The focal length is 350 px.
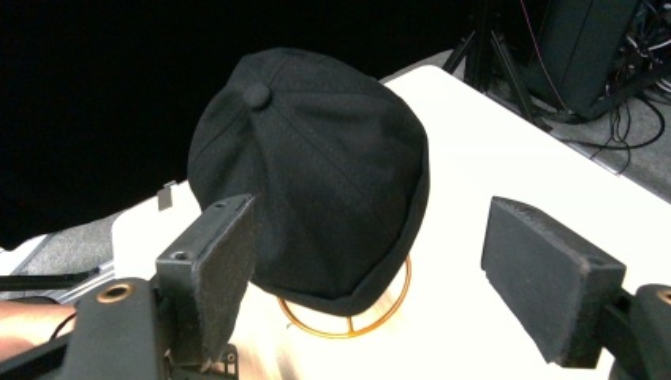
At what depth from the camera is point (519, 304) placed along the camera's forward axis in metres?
0.086

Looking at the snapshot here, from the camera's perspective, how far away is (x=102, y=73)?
939mm

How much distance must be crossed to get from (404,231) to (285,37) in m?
1.049

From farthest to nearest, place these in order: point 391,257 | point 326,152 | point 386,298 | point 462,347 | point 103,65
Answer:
point 103,65 → point 386,298 → point 462,347 → point 391,257 → point 326,152

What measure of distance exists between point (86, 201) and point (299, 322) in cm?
116.3

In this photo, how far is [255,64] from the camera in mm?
213

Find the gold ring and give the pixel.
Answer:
(348, 322)

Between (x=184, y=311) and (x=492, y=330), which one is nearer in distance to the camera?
(x=184, y=311)

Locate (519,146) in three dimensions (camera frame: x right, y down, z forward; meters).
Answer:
(0.252, -0.059, 0.468)

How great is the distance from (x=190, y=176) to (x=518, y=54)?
1.501 m

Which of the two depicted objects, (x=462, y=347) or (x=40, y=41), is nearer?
(x=462, y=347)

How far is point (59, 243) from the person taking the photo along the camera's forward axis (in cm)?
143.8

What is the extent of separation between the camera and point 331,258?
0.203 m

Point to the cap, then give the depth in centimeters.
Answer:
(317, 167), 19.3 centimeters

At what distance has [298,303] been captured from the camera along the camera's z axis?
0.226 meters

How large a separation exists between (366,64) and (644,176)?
1047 mm

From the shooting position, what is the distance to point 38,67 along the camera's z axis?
86.9 cm

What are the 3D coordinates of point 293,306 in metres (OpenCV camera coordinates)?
(-0.047, 0.132, 0.388)

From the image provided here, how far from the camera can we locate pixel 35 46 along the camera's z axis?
33.07 inches
